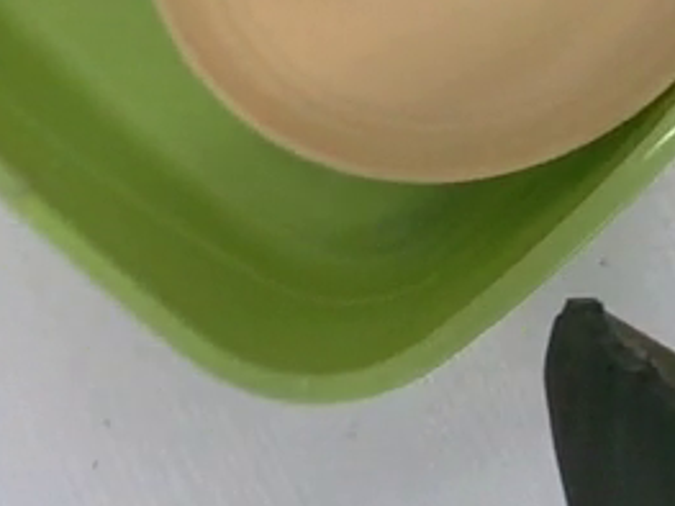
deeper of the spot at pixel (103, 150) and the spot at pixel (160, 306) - The spot at pixel (103, 150).
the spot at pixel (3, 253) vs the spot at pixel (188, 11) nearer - The spot at pixel (188, 11).
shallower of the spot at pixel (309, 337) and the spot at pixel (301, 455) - The spot at pixel (309, 337).
